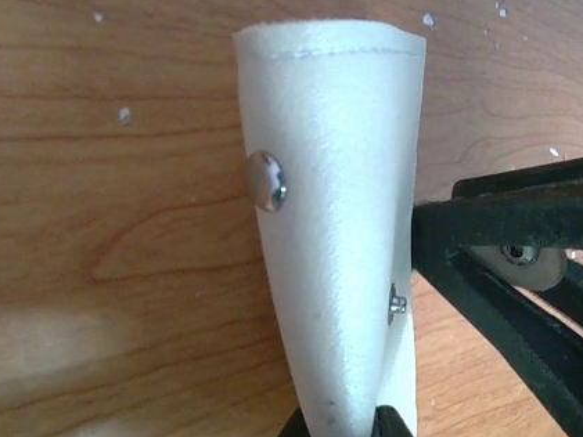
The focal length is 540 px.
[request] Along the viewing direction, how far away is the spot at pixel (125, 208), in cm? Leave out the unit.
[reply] 10.4
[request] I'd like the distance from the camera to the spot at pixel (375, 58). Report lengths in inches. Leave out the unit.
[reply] 3.3
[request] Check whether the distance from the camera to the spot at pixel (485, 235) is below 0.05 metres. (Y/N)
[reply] N.
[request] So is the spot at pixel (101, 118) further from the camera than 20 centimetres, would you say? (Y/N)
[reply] N.
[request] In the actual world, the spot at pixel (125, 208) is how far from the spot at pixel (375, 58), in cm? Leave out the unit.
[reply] 5.3
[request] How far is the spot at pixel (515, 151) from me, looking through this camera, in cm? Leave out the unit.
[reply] 19.2
